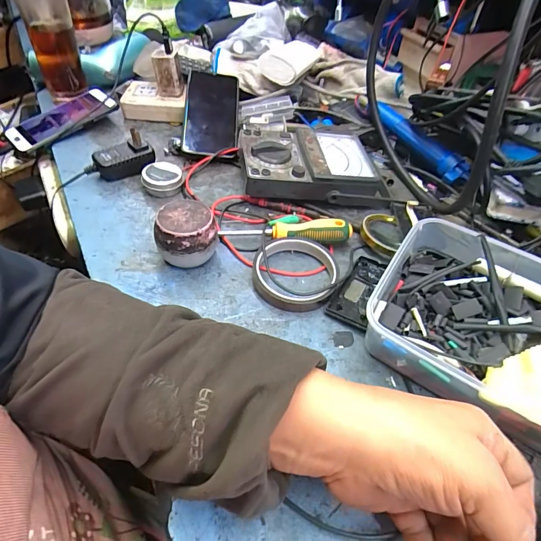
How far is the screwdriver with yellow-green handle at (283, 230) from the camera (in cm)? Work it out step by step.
Opposite edges: (218, 235), (350, 223)
Physical span ≈ 14.8 cm
Apparent span = √((350 - 218)² + (235 - 223)²) = 133 px
Focal length ≈ 390 px
Distance = focal length · physical span / apparent span = 390 · 14.8 / 133 = 43.4 cm
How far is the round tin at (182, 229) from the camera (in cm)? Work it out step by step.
Opposite edges: (185, 198), (185, 268)
Physical span ≈ 7.3 cm
Apparent span = 268 - 198 = 70 px
Distance = focal length · physical span / apparent span = 390 · 7.3 / 70 = 40.7 cm
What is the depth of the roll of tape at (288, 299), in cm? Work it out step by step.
Opposite edges: (251, 274), (340, 274)
Physical span ≈ 9.1 cm
Apparent span = 340 - 251 = 89 px
Distance = focal length · physical span / apparent span = 390 · 9.1 / 89 = 39.9 cm
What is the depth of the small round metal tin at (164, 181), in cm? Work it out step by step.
Opposite edges: (140, 179), (183, 179)
Physical span ≈ 5.4 cm
Apparent span = 183 - 140 = 43 px
Distance = focal length · physical span / apparent span = 390 · 5.4 / 43 = 49.0 cm
